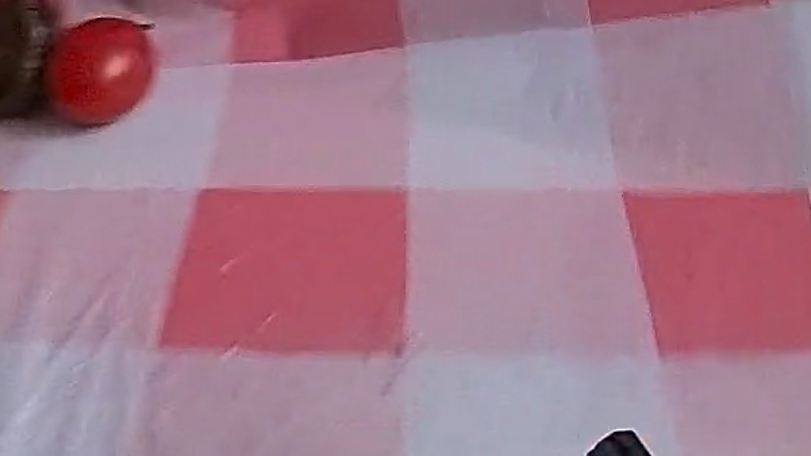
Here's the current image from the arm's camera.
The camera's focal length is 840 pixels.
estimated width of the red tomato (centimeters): 3.4
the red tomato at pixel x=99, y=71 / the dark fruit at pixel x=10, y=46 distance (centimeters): 3.6
